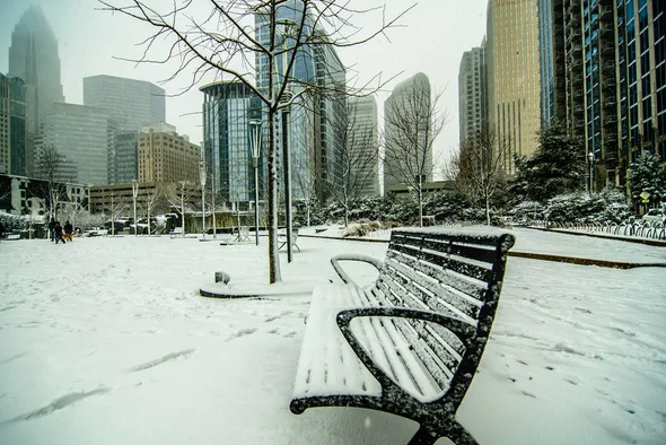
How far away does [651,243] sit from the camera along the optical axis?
10514mm

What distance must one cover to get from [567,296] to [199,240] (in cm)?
1837

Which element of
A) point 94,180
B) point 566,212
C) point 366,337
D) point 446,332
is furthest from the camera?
point 566,212

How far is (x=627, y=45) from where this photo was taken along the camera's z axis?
35.5 metres

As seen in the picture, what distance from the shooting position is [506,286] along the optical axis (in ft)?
17.0

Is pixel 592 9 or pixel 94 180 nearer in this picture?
pixel 94 180

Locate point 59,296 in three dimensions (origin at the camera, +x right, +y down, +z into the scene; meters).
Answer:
(-4.05, 1.09, 4.84)

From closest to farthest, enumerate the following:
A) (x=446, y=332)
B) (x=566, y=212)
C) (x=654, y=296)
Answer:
(x=446, y=332), (x=654, y=296), (x=566, y=212)

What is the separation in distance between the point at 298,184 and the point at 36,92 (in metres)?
27.9

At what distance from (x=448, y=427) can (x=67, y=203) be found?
193 feet

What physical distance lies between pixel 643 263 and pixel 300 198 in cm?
3255

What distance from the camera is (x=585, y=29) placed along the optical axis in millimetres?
44557

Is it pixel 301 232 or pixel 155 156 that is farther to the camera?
pixel 155 156

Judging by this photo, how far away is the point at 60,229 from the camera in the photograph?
19440 mm

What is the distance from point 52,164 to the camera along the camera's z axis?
25.0 metres

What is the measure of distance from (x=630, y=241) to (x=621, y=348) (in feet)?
40.5

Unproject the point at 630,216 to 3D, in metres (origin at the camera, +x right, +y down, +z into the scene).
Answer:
(17.88, -0.37, 19.65)

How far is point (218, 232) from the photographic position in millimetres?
29283

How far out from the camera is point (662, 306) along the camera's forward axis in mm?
3865

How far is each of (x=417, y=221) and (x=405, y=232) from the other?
22.1 metres

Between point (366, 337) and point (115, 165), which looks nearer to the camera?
point (366, 337)

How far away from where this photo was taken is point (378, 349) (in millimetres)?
1702

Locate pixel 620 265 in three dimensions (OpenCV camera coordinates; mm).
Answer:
(5875, 889, 6687)
